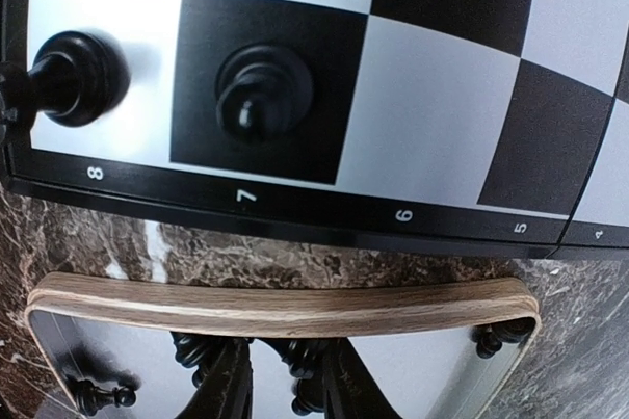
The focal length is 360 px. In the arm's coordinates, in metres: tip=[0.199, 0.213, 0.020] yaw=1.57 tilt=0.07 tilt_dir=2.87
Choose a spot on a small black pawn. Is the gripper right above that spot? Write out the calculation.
Small black pawn: at (92, 398)
Going straight down, the gripper lands at: (287, 351)
Gap right in the picture ≈ -0.077 m
Gap up in the picture ≈ -0.039 m
Picture right, in the arm's axes = (cos(yaw), sin(yaw)) = (cos(1.57), sin(1.57)) = (0.001, 1.000)
Picture up, in the arm's axes = (-sin(yaw), cos(yaw)) = (-1.000, 0.001)
Move = gap right × picture right + gap up × picture up = -0.077 × (0.001, 1.000) + (-0.039) × (-1.000, 0.001) = (0.039, -0.077) m
New position = tip + move = (0.199, 0.213) + (0.039, -0.077) = (0.238, 0.136) m
Length of the move = √(0.039² + (-0.077)²) = 0.086 m
Lined up (within 0.02 m)? 0.086 ≥ 0.02, so no
